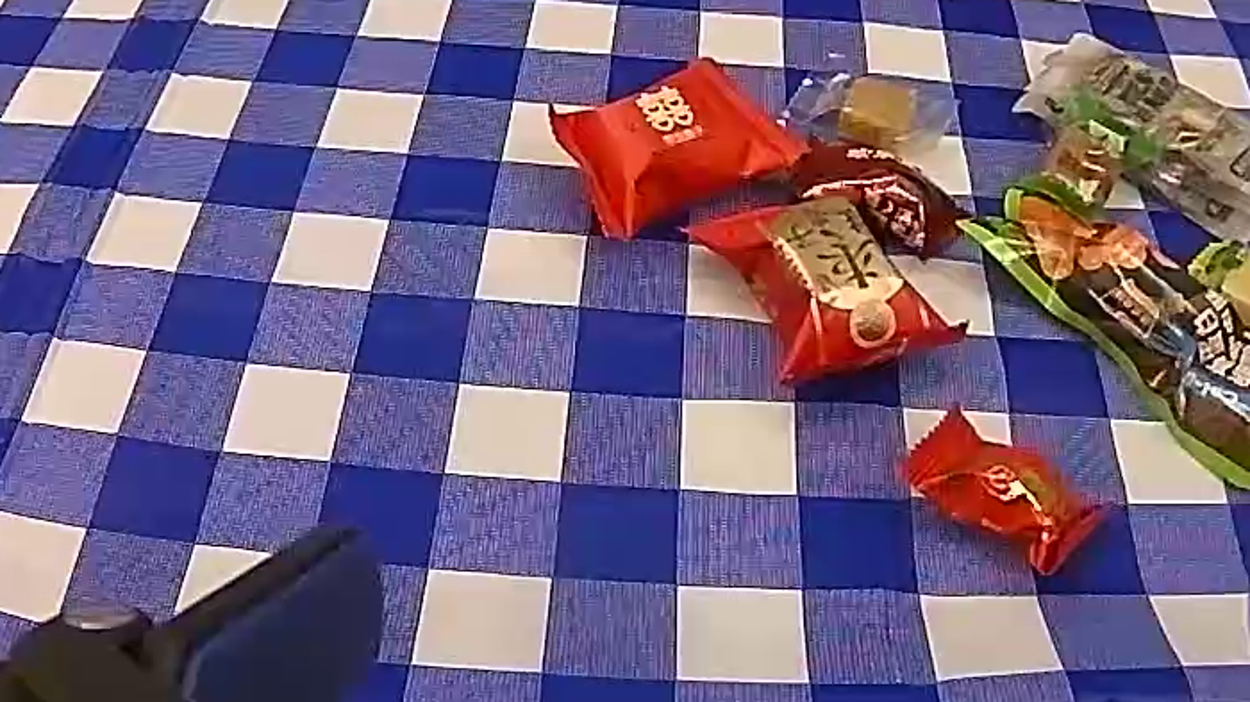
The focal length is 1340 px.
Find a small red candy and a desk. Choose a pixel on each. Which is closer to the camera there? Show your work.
Small red candy: pixel (999, 488), depth ≈ 30.1 cm
Desk: pixel (138, 154), depth ≈ 36.1 cm
Compare the depths: 30.1 < 36.1
Answer: small red candy
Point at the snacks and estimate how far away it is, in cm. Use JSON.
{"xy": [881, 199], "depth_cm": 37.2}
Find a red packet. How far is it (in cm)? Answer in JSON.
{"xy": [843, 290], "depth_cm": 32.8}
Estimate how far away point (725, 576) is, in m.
0.29
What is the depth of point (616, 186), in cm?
35.6
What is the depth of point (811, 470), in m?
0.32
